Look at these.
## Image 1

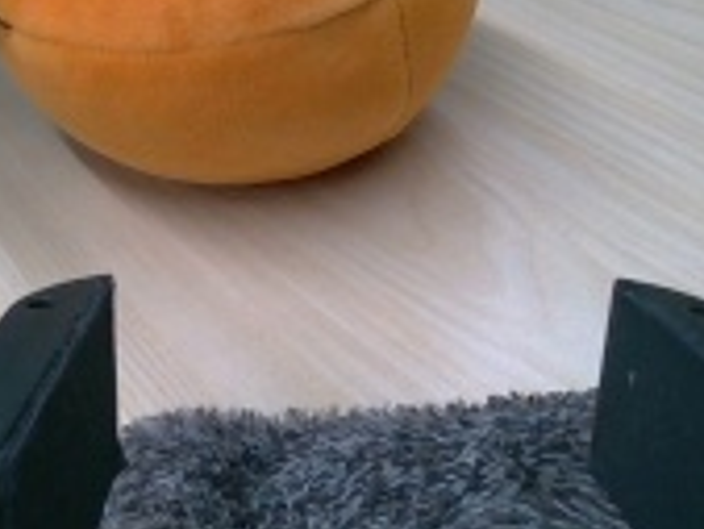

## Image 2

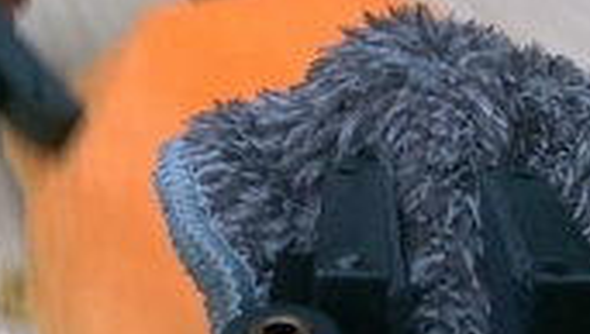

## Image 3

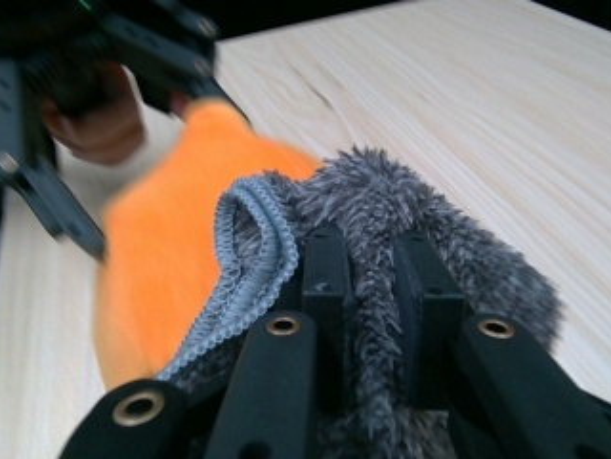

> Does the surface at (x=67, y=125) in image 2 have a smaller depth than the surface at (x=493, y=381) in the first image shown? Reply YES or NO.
YES
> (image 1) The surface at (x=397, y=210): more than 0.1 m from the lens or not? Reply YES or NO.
YES
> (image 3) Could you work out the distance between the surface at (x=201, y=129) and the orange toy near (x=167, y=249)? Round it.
0.06 m
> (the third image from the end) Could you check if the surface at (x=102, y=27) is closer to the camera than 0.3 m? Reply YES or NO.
YES
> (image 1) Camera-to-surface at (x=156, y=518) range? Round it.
0.14 m
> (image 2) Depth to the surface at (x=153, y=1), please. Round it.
0.38 m
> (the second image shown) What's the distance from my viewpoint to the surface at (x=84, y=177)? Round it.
0.16 m
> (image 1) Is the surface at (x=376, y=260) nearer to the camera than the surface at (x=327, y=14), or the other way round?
The surface at (x=327, y=14)
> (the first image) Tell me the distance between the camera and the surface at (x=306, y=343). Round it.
0.22 m
